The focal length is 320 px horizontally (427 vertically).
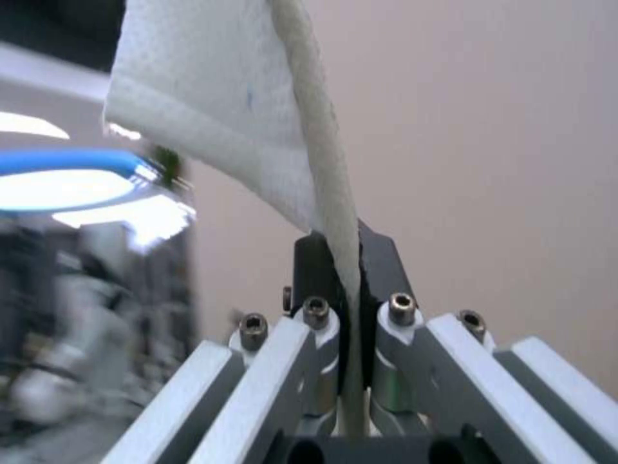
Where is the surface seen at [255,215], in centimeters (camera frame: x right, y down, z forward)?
(-31.2, -5.7, 178.2)

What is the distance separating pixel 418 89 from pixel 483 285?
0.545 m

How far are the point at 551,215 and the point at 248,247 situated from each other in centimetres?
142.8

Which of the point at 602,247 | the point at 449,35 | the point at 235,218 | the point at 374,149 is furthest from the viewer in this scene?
the point at 235,218

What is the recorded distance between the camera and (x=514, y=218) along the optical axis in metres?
0.936

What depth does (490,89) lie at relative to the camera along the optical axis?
96.1cm

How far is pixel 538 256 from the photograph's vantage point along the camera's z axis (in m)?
0.897

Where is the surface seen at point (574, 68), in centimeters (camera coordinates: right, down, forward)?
(68.6, -31.1, 82.5)

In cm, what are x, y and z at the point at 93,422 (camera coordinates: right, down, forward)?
(-83.3, 55.7, 119.7)

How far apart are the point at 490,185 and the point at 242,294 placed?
141.0 cm

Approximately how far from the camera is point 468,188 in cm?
102.1

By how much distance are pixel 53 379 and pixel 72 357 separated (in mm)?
76

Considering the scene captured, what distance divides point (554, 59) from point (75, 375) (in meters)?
1.742

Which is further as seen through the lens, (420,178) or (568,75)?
(420,178)

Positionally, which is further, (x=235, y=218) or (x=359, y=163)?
(x=235, y=218)

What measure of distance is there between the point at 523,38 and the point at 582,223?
16.36 inches

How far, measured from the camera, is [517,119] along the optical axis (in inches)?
36.04

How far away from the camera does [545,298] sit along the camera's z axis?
0.892 meters

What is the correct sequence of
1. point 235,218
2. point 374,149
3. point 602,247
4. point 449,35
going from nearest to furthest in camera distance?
point 602,247, point 449,35, point 374,149, point 235,218

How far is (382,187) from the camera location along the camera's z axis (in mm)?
1239

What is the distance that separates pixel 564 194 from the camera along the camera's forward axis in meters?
0.850

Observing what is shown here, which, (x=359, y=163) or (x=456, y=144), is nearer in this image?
(x=456, y=144)

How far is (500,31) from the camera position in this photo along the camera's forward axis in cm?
93.4
